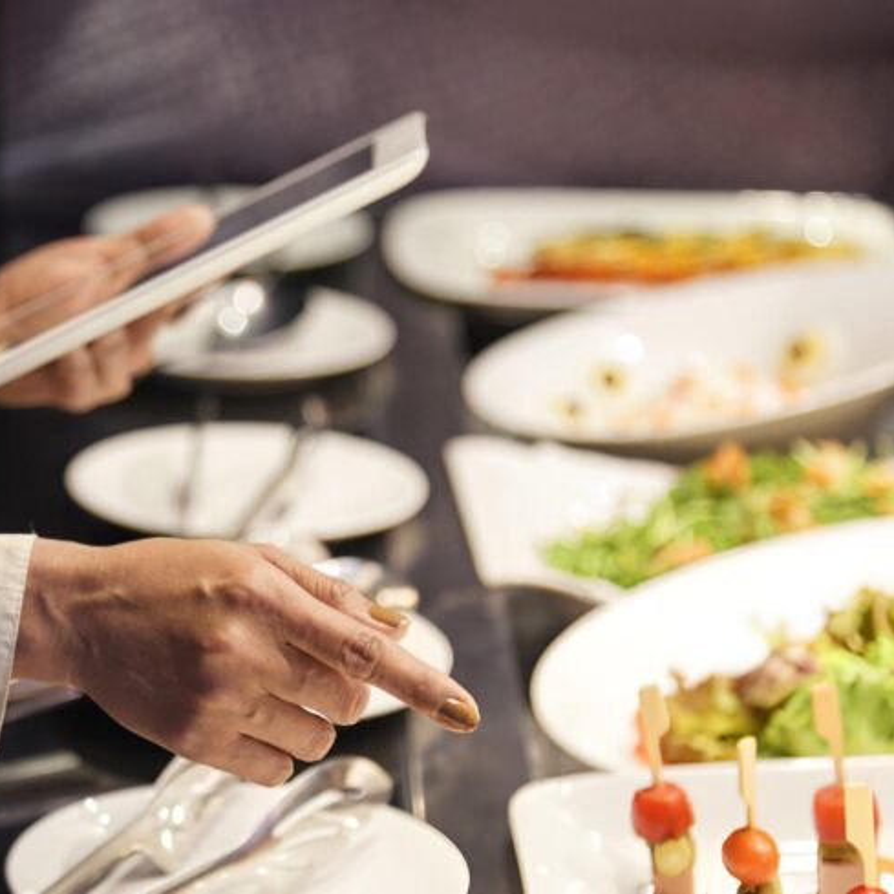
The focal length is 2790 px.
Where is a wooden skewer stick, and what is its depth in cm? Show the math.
Pixel: (830, 724)
Edges: (821, 682), (841, 785)
Apparent size = √((841 - 821)² + (785 - 682)²) = 105 px
True size ≈ 3.6 cm
Depth = focal length × true size / apparent size = 2790 × 3.6 / 105 = 95.7 cm
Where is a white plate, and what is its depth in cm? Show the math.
Pixel: (540, 214)
Edges: (383, 251), (891, 211)
Apparent size = √((891 - 383)² + (251 - 211)²) = 510 px
True size ≈ 37.1 cm
Depth = focal length × true size / apparent size = 2790 × 37.1 / 510 = 203.0 cm
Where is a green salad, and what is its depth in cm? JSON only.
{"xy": [750, 509], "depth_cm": 137.3}
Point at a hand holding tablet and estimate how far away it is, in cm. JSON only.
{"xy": [165, 284], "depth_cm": 104.4}
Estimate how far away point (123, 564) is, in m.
0.931
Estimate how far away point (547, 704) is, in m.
1.130
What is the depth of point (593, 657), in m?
1.164
